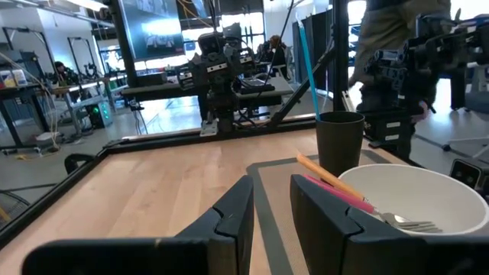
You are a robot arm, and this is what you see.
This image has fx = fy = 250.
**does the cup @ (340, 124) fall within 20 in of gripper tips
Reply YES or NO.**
YES

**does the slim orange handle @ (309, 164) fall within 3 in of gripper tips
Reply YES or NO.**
NO

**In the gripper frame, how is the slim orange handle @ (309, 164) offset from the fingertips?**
right by 2.7 in / down by 3.1 in / forward by 7.2 in

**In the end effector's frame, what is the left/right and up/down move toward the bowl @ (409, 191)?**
right by 8.5 in / down by 5.1 in

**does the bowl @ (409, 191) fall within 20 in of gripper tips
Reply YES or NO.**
YES

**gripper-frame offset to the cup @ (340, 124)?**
right by 5.1 in / down by 2.0 in / forward by 10.3 in

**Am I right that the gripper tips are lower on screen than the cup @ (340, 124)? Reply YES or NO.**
YES

